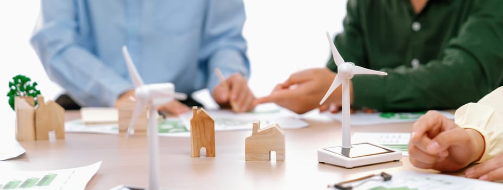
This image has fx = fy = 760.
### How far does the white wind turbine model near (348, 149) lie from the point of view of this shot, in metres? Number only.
0.979

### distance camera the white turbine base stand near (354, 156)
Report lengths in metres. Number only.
0.949

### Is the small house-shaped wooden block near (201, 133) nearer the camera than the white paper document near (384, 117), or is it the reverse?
small house-shaped wooden block

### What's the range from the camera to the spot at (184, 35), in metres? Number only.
1.759

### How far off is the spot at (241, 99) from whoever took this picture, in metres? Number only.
1.554

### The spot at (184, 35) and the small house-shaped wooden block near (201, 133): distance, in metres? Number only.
0.768

